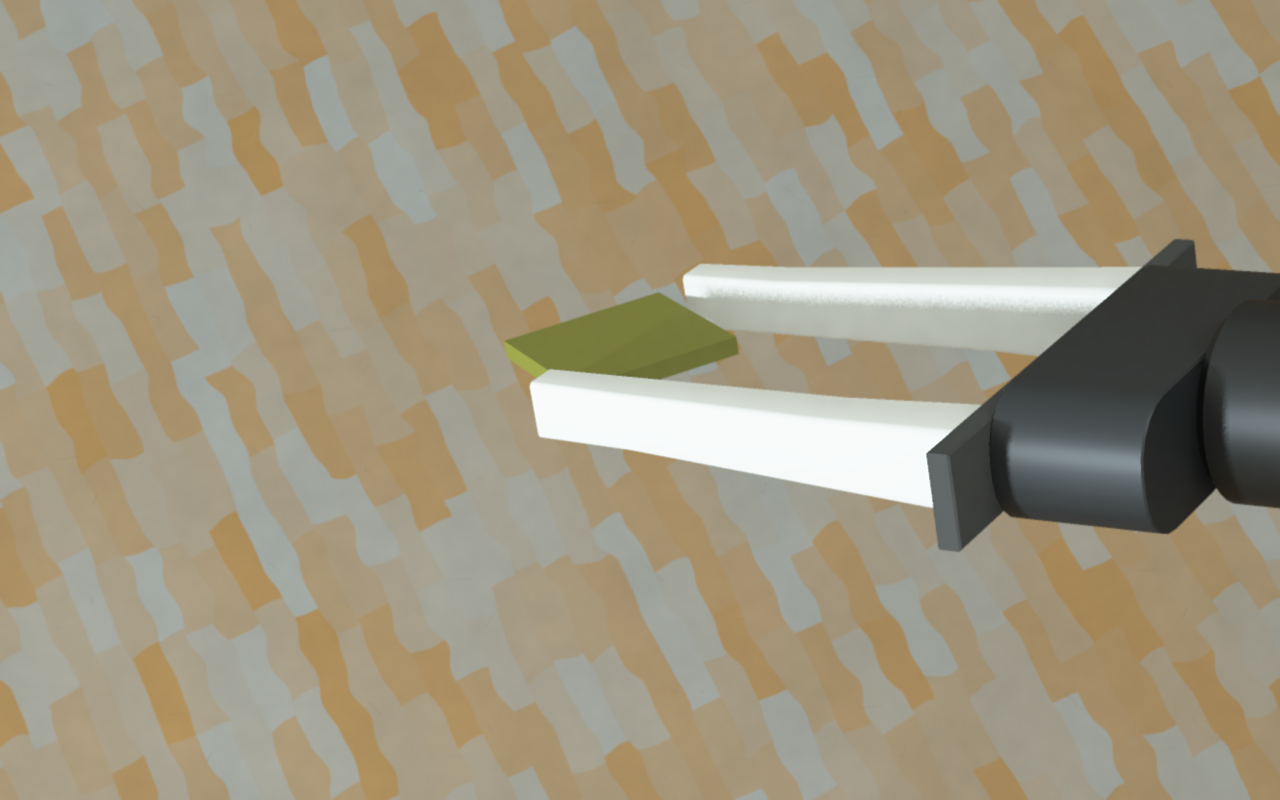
The camera sees the tile at (626, 342) at a depth of 0.88m.
The camera sees point (947, 354) at a depth of 2.00m.
The camera sees point (414, 333) at a depth of 2.04m.
The camera sees point (850, 408) at a depth of 0.80m.
The camera sees point (951, 291) at a depth of 0.87m.
The camera sees point (381, 451) at a depth of 2.01m.
From where the picture was taken, point (1184, 501) is about 0.78m away.
